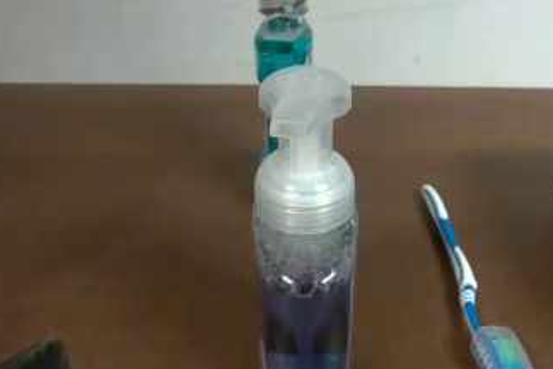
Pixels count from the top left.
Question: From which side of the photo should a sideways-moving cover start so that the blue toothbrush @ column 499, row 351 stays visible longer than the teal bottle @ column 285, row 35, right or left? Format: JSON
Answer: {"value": "left"}

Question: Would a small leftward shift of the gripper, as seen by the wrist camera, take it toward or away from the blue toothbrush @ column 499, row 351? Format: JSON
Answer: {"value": "away from"}

